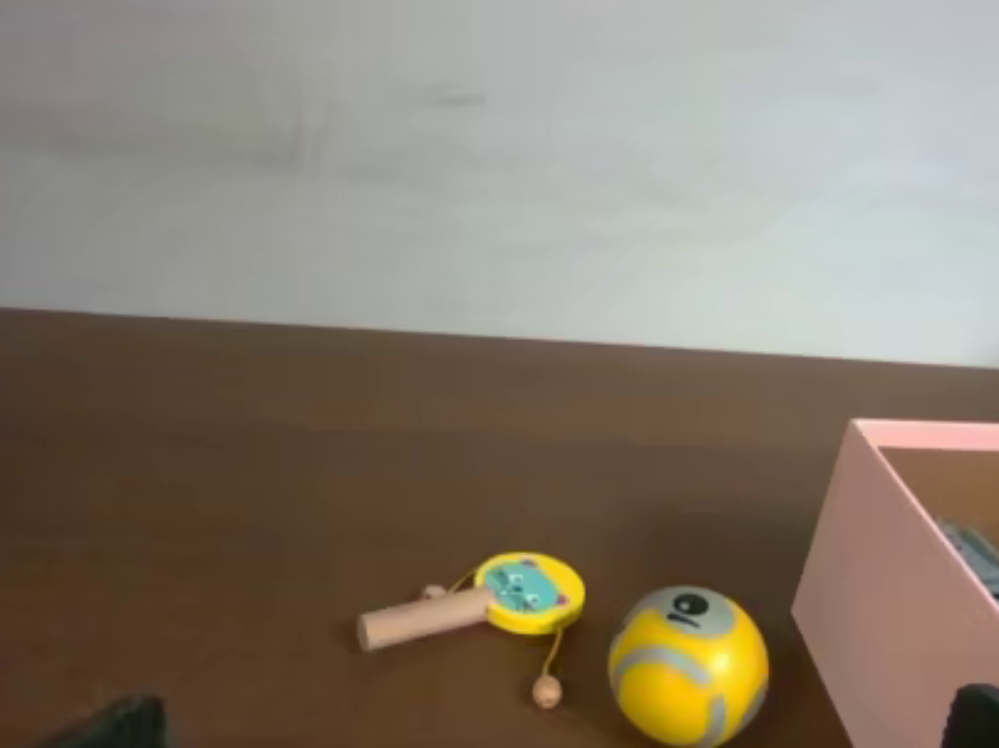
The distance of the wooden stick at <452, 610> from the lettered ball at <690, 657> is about 11.1 cm.
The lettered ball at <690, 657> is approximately 5.4 cm in width.
